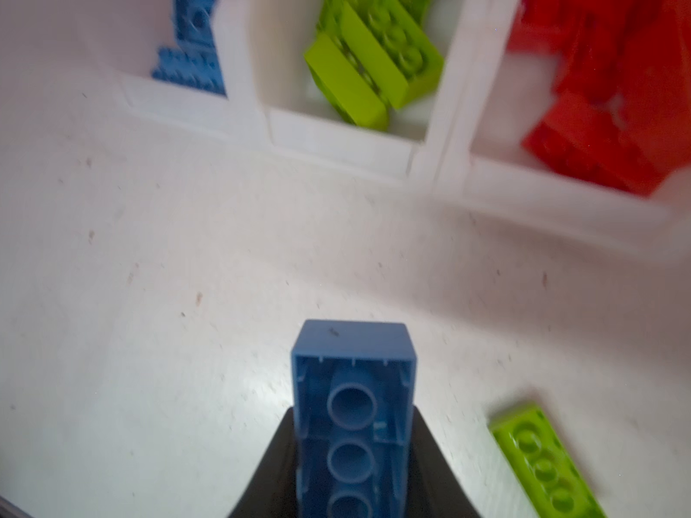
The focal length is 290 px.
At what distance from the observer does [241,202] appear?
0.228 meters

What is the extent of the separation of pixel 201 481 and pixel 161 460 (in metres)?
0.038

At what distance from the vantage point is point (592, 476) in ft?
0.556

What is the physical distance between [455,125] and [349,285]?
4.51 inches

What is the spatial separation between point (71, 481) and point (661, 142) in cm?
45.1

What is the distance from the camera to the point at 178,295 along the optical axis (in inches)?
9.29

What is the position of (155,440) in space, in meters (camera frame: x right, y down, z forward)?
(-0.152, 0.136, 0.233)

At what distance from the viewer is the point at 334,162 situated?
179 mm

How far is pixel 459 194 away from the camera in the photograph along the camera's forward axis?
0.528 ft

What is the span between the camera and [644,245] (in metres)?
0.143

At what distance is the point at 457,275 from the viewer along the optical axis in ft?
0.628

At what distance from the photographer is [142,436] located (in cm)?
23.6

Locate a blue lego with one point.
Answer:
[353, 404]

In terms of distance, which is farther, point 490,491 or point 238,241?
point 238,241

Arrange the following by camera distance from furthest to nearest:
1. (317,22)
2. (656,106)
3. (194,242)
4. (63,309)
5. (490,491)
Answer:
1. (63,309)
2. (194,242)
3. (317,22)
4. (490,491)
5. (656,106)

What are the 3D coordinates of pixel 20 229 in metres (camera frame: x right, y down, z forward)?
(-0.312, -0.027, 0.278)

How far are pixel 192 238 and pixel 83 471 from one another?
0.209 meters

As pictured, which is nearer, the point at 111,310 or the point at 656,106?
the point at 656,106
